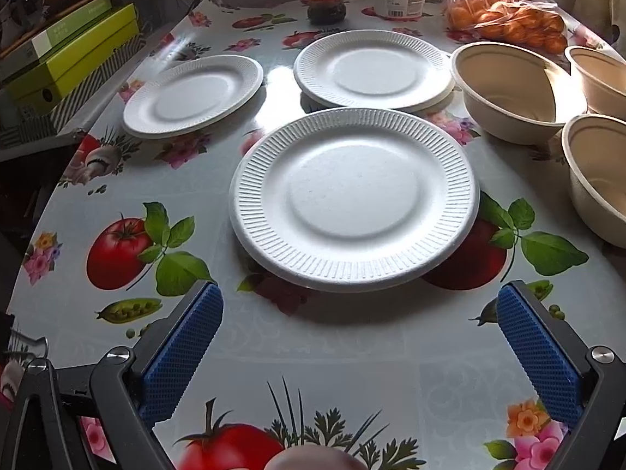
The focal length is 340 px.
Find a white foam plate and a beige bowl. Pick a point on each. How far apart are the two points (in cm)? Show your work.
White foam plate: at (348, 200), depth ≈ 23.5 cm
Beige bowl: at (521, 96), depth ≈ 30.6 cm
Offset across the image ≈ 20.2 cm
Depth offset = 30.6 - 23.5 = 7.1 cm
Total distance = √(offset across the image² + depth offset²) = √(20.2² + 7.1²) = 21.4 cm
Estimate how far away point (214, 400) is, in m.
0.139
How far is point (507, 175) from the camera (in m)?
0.248
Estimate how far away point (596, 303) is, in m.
0.164
